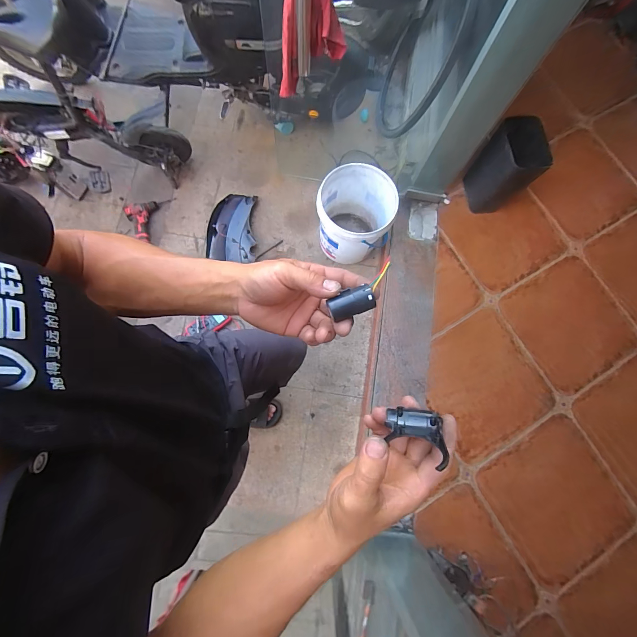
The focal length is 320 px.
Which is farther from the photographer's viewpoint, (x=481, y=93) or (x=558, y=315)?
(x=558, y=315)

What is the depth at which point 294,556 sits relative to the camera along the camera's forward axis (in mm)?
295

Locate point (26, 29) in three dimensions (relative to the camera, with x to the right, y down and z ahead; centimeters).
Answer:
(-71.5, -70.9, 77.8)

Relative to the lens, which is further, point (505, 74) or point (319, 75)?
point (319, 75)

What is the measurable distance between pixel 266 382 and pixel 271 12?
1158 millimetres

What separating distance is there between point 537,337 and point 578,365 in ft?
0.616

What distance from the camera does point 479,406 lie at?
1.184 metres

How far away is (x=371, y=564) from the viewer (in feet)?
3.408

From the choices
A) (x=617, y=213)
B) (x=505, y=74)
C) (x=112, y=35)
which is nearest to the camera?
(x=505, y=74)

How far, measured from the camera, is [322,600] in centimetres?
112.4

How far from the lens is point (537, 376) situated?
49.34 inches

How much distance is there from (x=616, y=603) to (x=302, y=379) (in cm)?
134.8

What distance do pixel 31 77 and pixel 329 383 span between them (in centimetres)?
185.1

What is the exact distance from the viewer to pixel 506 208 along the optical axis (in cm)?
140.7

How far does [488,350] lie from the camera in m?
1.266

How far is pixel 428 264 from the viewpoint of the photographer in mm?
1343

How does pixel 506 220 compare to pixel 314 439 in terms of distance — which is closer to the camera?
pixel 314 439

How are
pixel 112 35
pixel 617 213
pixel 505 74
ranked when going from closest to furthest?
pixel 505 74 < pixel 112 35 < pixel 617 213

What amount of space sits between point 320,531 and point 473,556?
1.095 meters

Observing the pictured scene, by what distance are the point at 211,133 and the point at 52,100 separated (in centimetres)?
65.7

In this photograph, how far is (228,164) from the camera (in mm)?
1489

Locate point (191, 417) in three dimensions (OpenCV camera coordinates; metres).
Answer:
(-0.143, 0.111, 0.358)

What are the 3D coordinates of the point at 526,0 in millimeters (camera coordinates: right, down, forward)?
(532, -814, 814)
